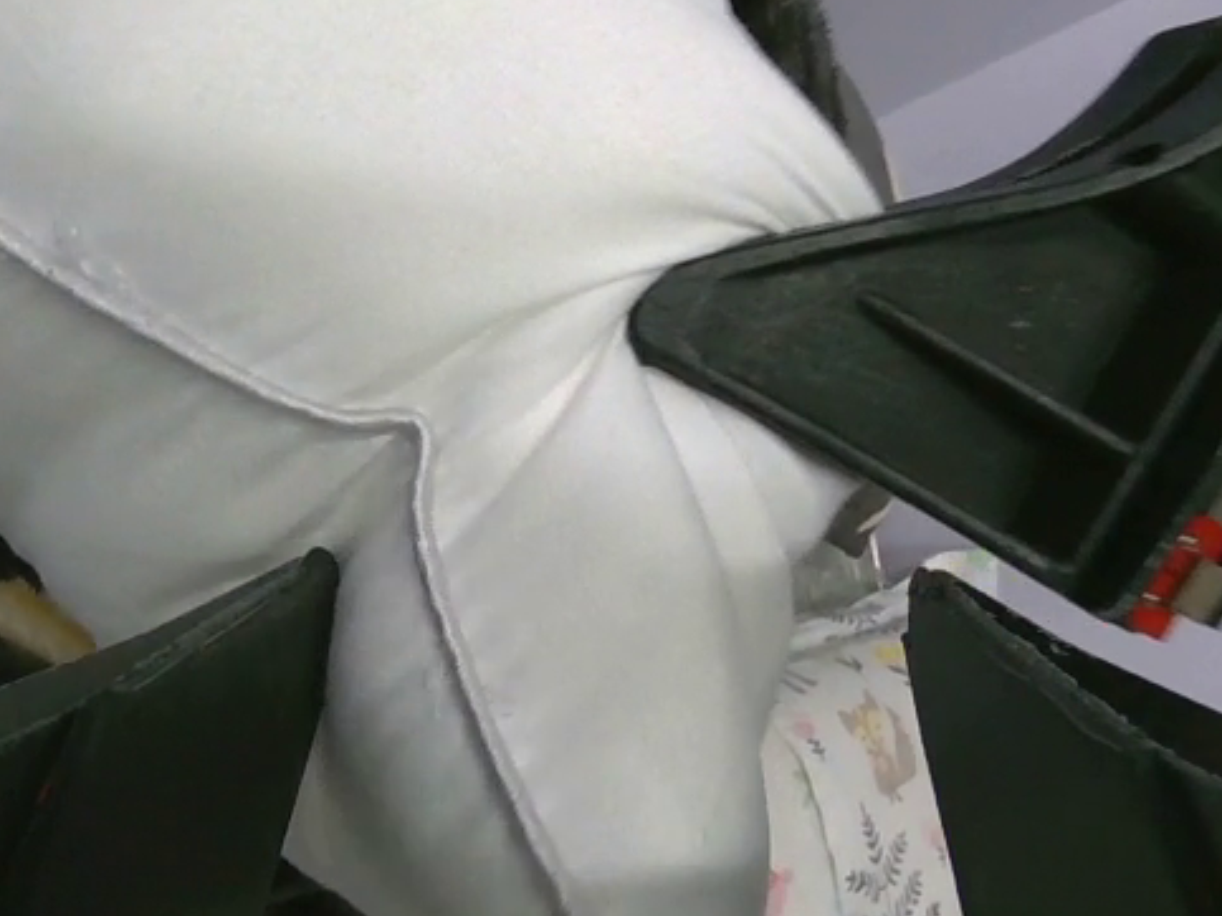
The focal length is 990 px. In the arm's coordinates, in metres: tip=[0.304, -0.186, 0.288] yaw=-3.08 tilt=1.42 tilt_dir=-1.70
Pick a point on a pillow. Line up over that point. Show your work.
Pillow: at (277, 170)
Where the gripper would land: (619, 584)
Gap right in the picture: about -0.062 m
Gap up in the picture: about 0.040 m
Picture right, in the arm's axes = (cos(yaw), sin(yaw)) = (cos(-3.08), sin(-3.08)) = (-0.998, -0.062)
Picture up, in the arm's axes = (-sin(yaw), cos(yaw)) = (0.062, -0.998)
Move = gap right * picture right + gap up * picture up = -0.062 * (-0.998, -0.062) + 0.040 * (0.062, -0.998) = (0.064, -0.036) m
Target = tip + move = (0.304, -0.186) + (0.064, -0.036) = (0.368, -0.222) m
Length of the move = sqrt(0.064^2 + (-0.036)^2) = 0.073 m
Lined up to begin with (within 0.02 m)? 0.073 >= 0.02, so no
